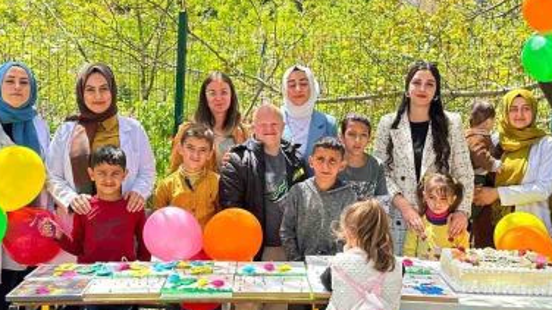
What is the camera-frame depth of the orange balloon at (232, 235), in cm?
429.3
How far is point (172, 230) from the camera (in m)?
4.15
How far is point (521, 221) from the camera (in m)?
4.47
